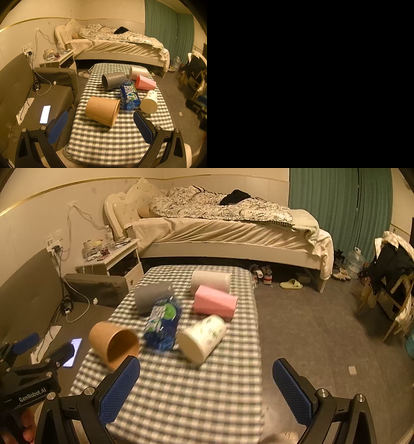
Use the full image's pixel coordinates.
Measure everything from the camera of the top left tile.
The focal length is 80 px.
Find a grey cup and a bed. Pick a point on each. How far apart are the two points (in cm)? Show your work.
Grey cup: at (113, 80), depth ≈ 32.9 cm
Bed: at (116, 47), depth ≈ 114.5 cm
Gap across the image ≈ 65.2 cm
Depth gap = 114.5 − 32.9 = 81.6 cm
Straight-line distance = √(gap across the image² + depth gap²) = √(65.2² + 81.6²) = 104.4 cm
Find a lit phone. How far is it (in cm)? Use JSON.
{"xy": [45, 114], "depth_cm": 46.8}
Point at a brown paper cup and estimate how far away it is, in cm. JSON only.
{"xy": [102, 111], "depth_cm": 20.7}
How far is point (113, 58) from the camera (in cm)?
125.7
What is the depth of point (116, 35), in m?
1.165
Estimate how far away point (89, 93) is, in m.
0.350
